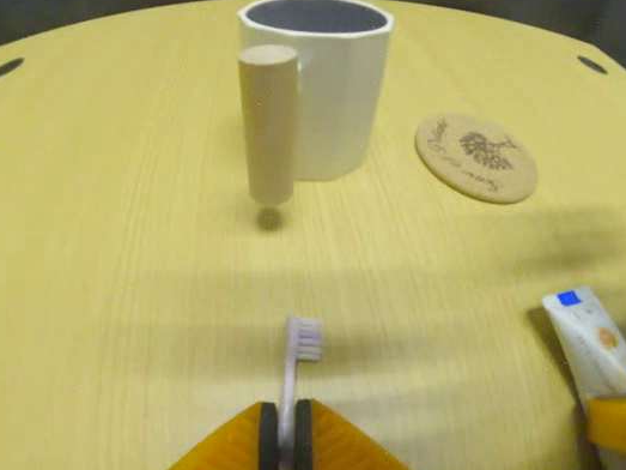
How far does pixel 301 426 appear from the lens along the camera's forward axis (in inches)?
4.70

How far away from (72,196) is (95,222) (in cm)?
3.5

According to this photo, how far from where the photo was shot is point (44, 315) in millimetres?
156

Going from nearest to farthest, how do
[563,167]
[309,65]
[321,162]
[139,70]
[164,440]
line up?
1. [164,440]
2. [309,65]
3. [321,162]
4. [563,167]
5. [139,70]

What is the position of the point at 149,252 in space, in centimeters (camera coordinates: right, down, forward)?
(-8.5, 1.0, 18.4)

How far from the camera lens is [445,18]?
16.91 inches

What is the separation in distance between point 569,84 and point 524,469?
45.1 centimetres

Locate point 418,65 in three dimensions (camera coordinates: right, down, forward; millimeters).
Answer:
(105, -184, 321)

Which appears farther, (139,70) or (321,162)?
(139,70)

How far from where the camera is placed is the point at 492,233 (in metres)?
0.204

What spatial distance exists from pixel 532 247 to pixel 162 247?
0.690ft

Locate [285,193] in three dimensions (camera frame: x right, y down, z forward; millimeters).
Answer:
(-13, -22, 176)

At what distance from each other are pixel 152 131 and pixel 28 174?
0.333ft

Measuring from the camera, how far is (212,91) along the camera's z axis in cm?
27.5

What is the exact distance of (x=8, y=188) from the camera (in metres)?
0.205

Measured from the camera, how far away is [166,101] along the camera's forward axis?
26.6 centimetres

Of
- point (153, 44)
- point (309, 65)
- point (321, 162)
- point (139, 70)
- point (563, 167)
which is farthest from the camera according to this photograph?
point (153, 44)

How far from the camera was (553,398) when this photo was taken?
146mm

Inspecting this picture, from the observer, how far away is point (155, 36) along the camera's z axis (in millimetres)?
351

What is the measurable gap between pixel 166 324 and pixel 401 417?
116mm

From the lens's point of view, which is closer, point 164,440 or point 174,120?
point 164,440

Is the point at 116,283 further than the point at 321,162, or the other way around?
the point at 321,162

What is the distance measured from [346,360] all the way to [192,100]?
0.780 feet
